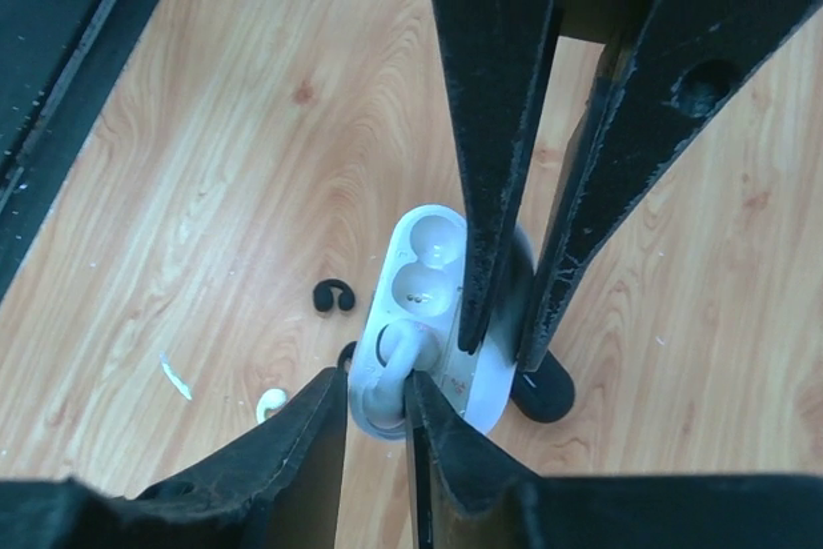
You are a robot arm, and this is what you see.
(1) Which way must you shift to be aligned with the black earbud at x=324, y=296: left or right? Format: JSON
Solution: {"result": "left"}
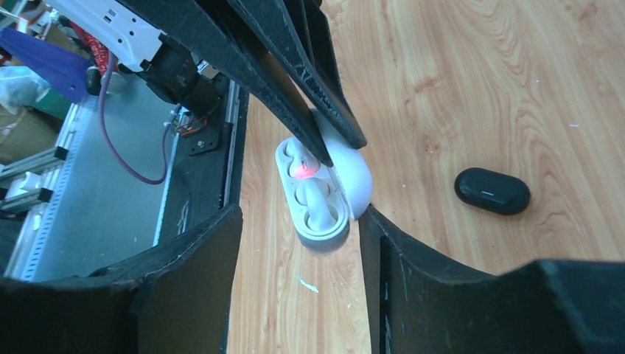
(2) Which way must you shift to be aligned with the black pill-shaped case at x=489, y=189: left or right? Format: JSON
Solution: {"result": "right"}
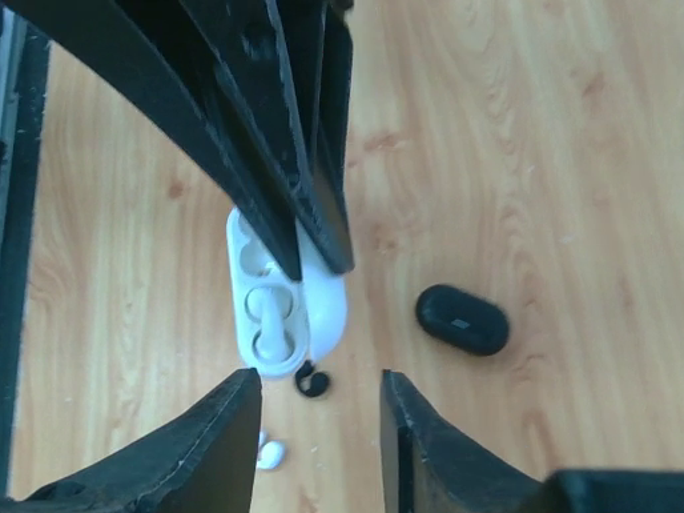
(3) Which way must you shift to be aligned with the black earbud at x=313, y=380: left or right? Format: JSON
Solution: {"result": "left"}
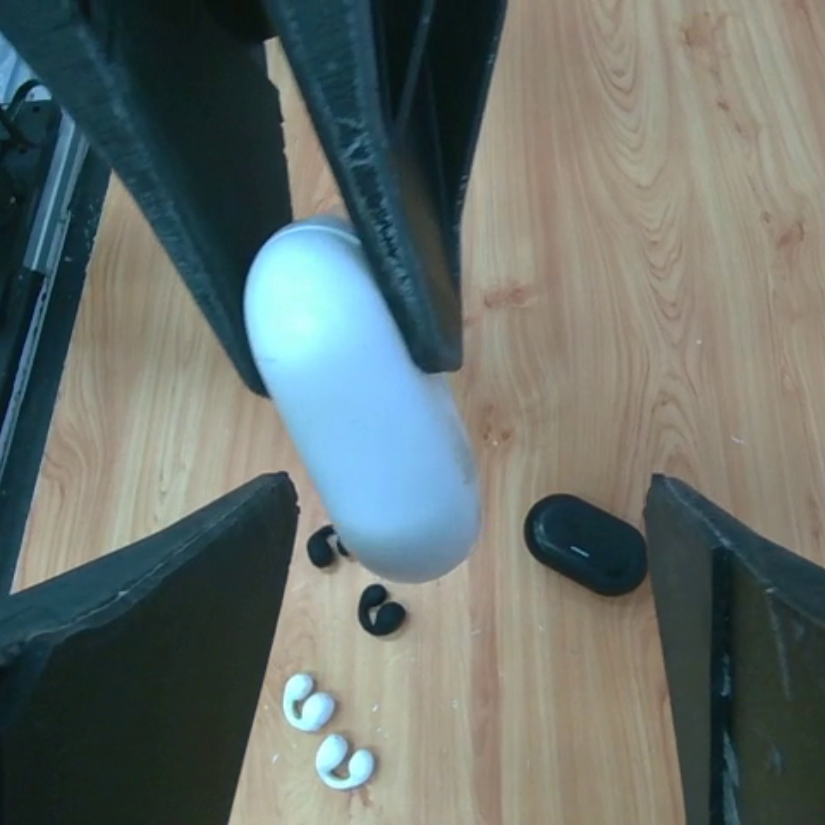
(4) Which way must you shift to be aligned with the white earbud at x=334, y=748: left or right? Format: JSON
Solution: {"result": "left"}
